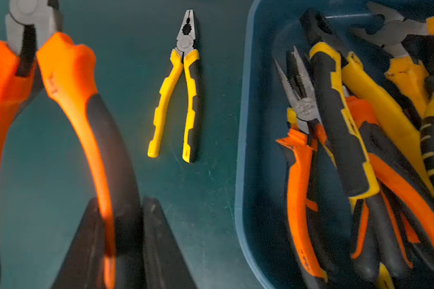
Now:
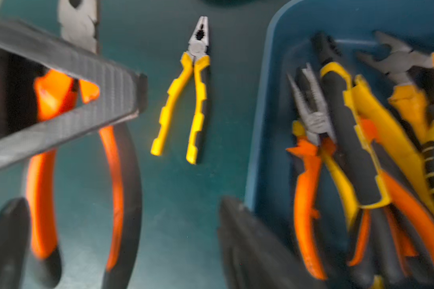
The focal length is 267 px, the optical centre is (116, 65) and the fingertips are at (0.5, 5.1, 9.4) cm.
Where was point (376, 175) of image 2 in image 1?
[364, 161]
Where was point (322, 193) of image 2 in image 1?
[322, 183]
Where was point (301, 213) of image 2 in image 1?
[293, 207]
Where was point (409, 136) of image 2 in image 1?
[407, 113]
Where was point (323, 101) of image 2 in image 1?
[310, 85]
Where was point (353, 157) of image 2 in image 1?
[340, 143]
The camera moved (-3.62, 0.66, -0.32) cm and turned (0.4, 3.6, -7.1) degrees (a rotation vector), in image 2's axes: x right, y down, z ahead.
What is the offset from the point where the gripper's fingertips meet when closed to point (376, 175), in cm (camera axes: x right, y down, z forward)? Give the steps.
Match in image 1: (364, 161)
Lens distortion: small
Corrected for the turn = (364, 161) rotated by (-0.4, -3.6, 7.1) degrees = (322, 186)
Shift in x = 322 - 376 = -54 px
Pixels from centre = 322 - 116 = 206 px
Depth = (focal length × move right - pixels from centre × move ahead) / shift = (267 × (-3.62) - 206 × (-0.32)) / (-54) = (-966.54 - (-65.92)) / (-54) = -900.62 / (-54) = 16.7 cm
Right of the camera ≈ 16.3 cm
Down from the camera ≈ 6.5 cm
From the fingertips = (right, down, depth) - fingertips = (16.3, 6.5, 16.7) - (0.5, 5.1, 9.4) = (15.8, 1.4, 7.3) cm
Would closing now pinch that exact spot? no
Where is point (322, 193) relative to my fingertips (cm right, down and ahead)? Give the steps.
Match in image 1: (322, 183)
Lens distortion: small
Corrected for the turn = (322, 183) rotated by (-0.4, -3.6, 7.1) degrees = (282, 203)
Shift in x = 282 - 322 = -40 px
Pixels from centre = 282 - 116 = 166 px
Depth = (focal length × move right - pixels from centre × move ahead) / shift = (267 × (-3.62) - 166 × (-0.32)) / (-40) = (-966.54 - (-53.12)) / (-40) = -913.42 / (-40) = 22.8 cm
Right of the camera ≈ 17.6 cm
Down from the camera ≈ 10.2 cm
From the fingertips = (right, down, depth) - fingertips = (17.6, 10.2, 22.8) - (0.5, 5.1, 9.4) = (17.1, 5.1, 13.4) cm
Would closing now pinch that exact spot? no
